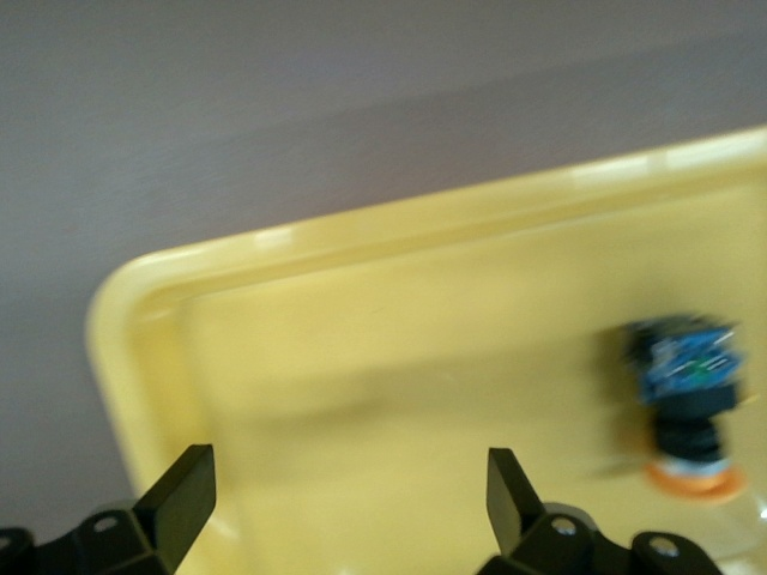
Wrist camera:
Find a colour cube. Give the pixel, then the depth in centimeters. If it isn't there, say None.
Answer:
None
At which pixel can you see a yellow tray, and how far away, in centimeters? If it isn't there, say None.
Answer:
360,228, 18.3 centimetres
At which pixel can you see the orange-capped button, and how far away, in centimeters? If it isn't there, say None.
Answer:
683,401, 19.8 centimetres
